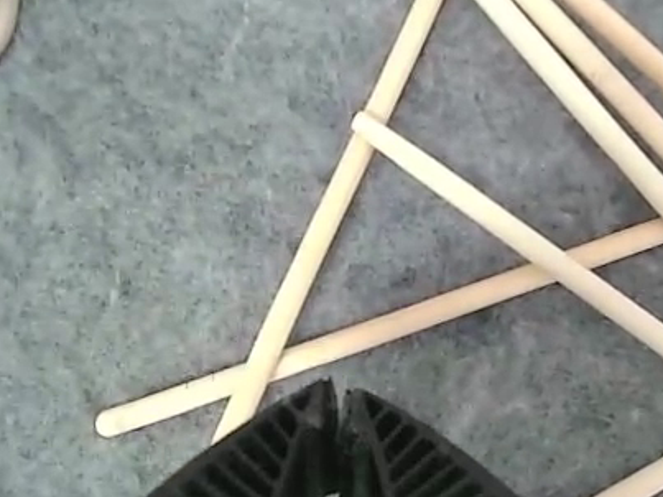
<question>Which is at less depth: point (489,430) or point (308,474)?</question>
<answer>Point (308,474) is closest.</answer>
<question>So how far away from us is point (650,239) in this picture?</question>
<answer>I'd estimate 16.1 centimetres.</answer>
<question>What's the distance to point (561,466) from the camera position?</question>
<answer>Looks like 15.8 centimetres.</answer>
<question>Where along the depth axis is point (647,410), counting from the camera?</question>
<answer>Looks like 15.9 centimetres.</answer>
